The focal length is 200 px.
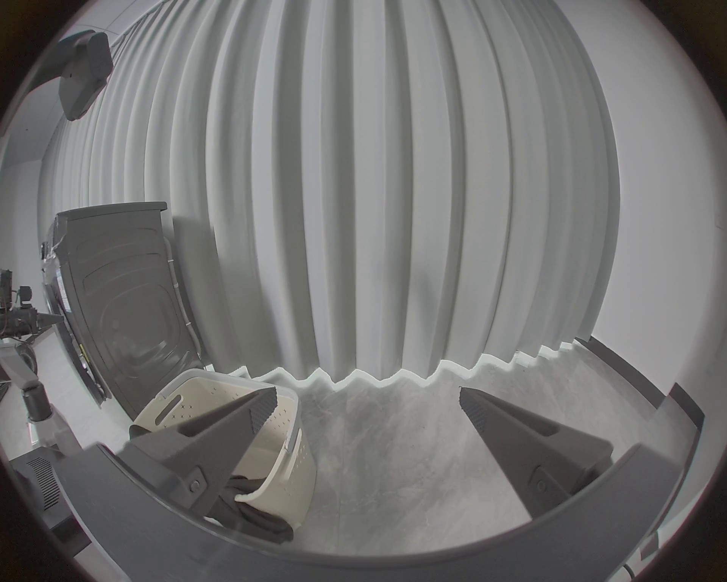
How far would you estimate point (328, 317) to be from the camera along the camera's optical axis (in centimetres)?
74.5

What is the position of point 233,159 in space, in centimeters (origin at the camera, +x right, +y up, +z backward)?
(-48.6, 48.9, -56.5)

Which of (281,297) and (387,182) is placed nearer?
(387,182)

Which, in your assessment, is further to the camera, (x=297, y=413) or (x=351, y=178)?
(x=351, y=178)

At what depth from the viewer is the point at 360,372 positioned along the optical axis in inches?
35.82

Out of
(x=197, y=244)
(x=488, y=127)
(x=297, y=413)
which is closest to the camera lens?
(x=297, y=413)

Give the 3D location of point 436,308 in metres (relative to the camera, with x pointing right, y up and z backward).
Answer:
(0.281, -0.066, -0.735)

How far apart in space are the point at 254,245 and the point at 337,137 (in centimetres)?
50.7

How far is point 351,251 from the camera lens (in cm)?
71.6

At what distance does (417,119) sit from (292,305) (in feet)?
2.733

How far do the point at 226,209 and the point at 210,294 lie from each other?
37.8 cm

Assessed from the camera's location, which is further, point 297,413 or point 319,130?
point 319,130

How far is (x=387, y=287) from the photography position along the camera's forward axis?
714 millimetres

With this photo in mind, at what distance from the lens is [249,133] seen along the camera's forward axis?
22.22 inches

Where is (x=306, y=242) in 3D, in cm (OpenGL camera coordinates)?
(-21.3, 18.2, -70.9)

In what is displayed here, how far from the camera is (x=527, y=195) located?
0.613 meters

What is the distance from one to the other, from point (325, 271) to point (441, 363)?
0.728 m

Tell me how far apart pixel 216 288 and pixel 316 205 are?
0.578m

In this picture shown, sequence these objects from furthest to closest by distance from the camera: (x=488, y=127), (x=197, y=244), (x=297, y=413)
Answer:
1. (x=197, y=244)
2. (x=488, y=127)
3. (x=297, y=413)

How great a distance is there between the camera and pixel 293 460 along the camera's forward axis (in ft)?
0.923

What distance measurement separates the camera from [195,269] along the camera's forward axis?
667mm

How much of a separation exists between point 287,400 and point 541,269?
1.113 m

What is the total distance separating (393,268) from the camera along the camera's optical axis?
0.699m
